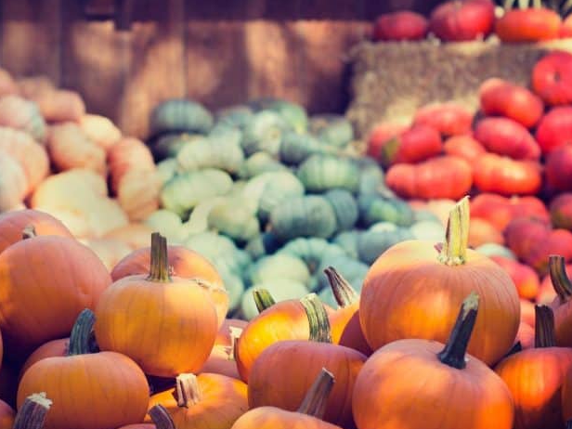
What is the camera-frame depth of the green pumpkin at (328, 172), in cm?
604.7
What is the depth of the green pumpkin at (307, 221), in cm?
562.9
